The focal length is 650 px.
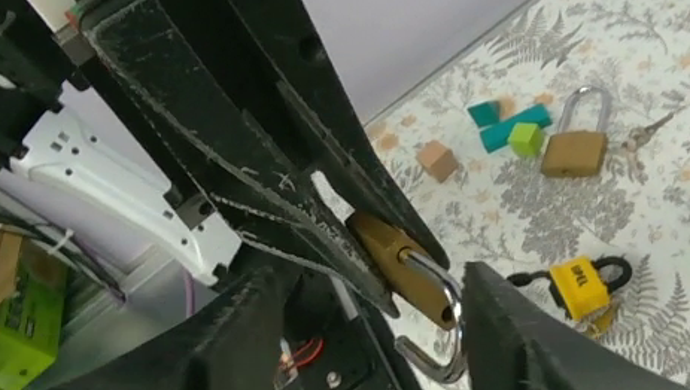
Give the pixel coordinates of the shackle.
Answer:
[443,332]

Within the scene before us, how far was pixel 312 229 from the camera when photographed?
20.0 centimetres

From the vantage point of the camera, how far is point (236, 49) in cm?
20.1

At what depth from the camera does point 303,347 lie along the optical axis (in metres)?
0.66

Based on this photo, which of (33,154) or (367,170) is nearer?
(367,170)

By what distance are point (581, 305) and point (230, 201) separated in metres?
0.38

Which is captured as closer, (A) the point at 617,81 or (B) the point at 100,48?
(B) the point at 100,48

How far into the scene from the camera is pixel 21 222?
0.84 metres

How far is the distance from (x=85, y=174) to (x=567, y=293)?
0.41m

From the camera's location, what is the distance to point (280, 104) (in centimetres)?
21.0

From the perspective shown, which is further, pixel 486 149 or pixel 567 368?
pixel 486 149

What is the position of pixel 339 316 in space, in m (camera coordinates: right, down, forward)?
(-0.005, 0.125, 0.667)

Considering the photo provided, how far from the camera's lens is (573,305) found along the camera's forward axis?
20.04 inches

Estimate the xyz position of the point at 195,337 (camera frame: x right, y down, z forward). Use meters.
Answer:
(-0.022, 0.021, 0.097)

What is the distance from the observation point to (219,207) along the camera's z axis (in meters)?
0.23

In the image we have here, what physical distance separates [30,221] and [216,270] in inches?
15.67

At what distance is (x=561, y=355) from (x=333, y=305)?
1.953ft

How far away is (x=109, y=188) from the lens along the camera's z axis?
0.54 meters
